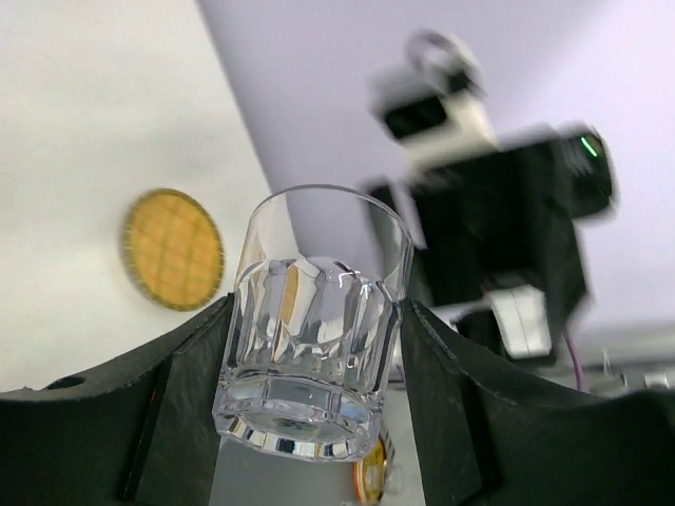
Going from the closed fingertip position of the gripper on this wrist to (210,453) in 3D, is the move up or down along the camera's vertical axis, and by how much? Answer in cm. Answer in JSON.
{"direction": "down", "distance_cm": 3.9}

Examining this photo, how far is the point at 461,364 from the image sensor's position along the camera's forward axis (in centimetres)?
8.6

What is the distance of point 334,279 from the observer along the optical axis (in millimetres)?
132

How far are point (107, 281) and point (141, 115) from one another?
26.2 cm

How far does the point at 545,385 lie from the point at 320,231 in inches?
3.26

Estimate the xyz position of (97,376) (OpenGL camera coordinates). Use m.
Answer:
(-0.046, -0.023, -0.079)

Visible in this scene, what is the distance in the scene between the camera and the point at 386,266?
5.56 inches

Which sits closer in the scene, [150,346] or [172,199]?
[150,346]

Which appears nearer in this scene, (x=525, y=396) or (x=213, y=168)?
(x=525, y=396)

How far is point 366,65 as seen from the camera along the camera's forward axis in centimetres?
77.0

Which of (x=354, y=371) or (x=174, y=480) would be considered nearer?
(x=174, y=480)

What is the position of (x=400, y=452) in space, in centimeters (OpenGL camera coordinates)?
(17.8, -54.4, -113.4)

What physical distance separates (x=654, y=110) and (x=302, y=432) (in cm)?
80.3

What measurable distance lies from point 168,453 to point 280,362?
4.0 centimetres

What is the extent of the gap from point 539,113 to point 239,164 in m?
0.55

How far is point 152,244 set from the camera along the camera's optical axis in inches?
22.09

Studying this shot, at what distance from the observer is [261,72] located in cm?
84.1

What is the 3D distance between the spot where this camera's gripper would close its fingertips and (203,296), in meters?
0.51

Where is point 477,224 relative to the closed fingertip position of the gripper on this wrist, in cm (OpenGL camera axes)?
(9.3, 3.7, -10.4)

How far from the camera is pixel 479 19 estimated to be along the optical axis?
0.69 metres

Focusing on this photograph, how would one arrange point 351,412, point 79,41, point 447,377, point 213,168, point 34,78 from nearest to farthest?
point 447,377 → point 351,412 → point 34,78 → point 79,41 → point 213,168

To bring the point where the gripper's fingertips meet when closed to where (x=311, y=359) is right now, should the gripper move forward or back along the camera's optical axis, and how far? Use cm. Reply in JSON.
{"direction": "back", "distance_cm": 2.8}

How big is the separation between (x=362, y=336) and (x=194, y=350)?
0.05 meters

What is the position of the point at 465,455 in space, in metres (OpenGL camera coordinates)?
(0.025, -0.038, -0.078)

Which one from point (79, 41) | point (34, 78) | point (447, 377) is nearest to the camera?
point (447, 377)

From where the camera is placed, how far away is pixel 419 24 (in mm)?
718

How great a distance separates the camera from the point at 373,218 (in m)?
0.14
